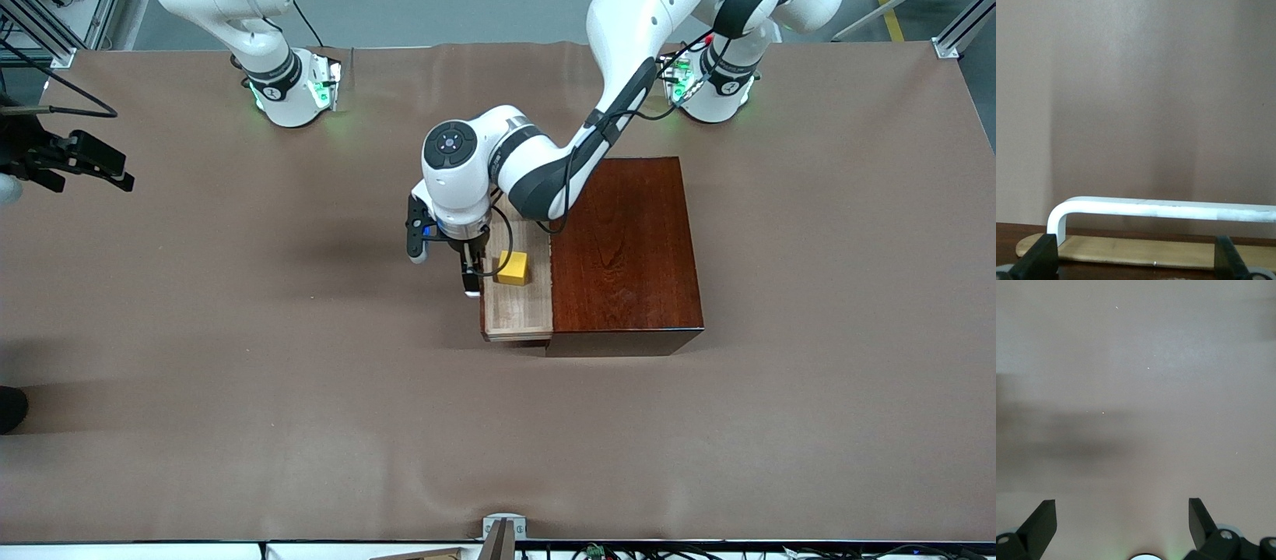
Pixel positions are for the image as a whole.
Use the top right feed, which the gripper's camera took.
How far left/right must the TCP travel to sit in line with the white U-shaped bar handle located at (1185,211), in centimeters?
3.2 centimeters to the right.
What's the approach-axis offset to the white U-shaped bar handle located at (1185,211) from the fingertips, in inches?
Approx. 0.7 inches.
